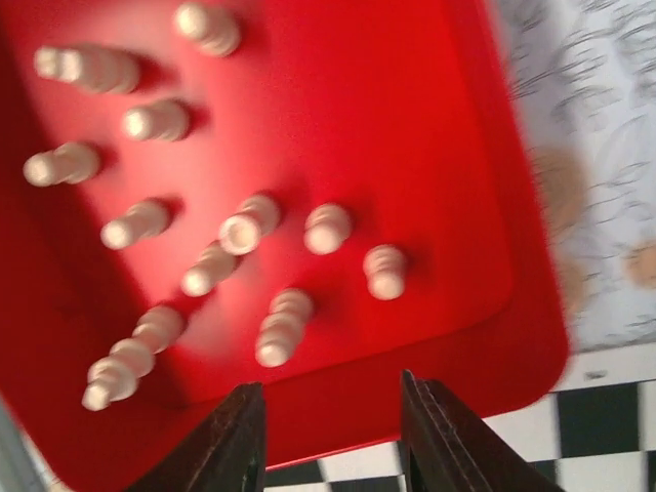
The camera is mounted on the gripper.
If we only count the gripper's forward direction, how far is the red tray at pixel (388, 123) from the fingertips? 9.6 cm.
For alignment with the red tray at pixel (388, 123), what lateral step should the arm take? 1.6 cm to the right.
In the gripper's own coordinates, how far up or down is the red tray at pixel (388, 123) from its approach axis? 4.4 cm up.
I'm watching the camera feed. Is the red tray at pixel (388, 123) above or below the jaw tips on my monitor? Above.
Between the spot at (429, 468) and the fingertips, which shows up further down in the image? The spot at (429, 468).
